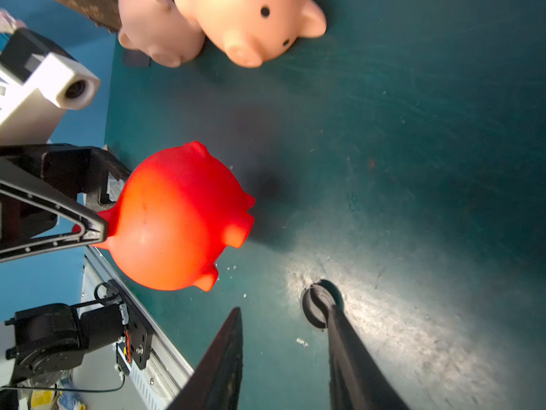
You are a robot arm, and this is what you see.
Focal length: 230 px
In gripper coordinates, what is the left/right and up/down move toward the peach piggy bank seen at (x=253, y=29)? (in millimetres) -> left 23 millimetres / up 116 millimetres
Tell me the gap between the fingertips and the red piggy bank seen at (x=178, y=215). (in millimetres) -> 101 millimetres
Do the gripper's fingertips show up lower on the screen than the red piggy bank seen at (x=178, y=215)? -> yes
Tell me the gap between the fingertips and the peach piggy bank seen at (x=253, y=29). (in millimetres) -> 203 millimetres
